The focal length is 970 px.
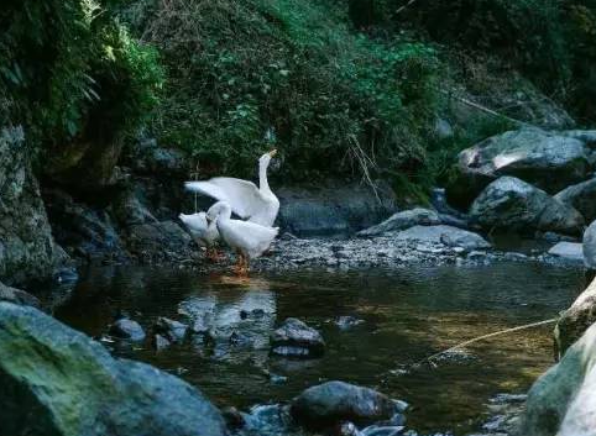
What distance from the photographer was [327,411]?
4562 mm

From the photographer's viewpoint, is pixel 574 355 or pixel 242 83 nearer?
pixel 574 355

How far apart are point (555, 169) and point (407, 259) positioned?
5.95m

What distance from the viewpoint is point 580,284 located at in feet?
29.1

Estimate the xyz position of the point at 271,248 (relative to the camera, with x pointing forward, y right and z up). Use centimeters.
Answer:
(1021, -28, -32)

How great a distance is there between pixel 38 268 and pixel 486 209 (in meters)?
7.43

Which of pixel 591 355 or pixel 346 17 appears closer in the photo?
pixel 591 355

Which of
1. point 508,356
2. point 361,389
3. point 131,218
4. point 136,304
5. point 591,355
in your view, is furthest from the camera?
point 131,218

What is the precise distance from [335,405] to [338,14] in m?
12.8

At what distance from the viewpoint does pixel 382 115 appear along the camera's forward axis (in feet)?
43.8

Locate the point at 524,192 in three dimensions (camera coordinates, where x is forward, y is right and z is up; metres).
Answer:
(13.32, 3.08, 0.35)

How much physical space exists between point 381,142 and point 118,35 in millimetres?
5575

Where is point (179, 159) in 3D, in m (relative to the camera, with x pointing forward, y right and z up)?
(11.30, -1.38, 0.68)

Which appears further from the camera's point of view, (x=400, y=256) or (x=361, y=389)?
(x=400, y=256)

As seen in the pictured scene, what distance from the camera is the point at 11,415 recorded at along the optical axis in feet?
11.0

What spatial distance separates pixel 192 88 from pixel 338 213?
2481 millimetres

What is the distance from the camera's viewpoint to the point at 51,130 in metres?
7.98

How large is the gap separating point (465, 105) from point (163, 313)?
12.8 meters

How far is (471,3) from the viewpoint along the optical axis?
2026 centimetres

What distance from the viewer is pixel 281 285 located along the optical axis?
8.36 meters

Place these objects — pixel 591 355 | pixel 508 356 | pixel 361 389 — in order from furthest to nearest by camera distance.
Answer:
pixel 508 356, pixel 361 389, pixel 591 355

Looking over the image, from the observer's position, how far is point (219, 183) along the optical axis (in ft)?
32.2

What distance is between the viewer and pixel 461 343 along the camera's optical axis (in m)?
6.03
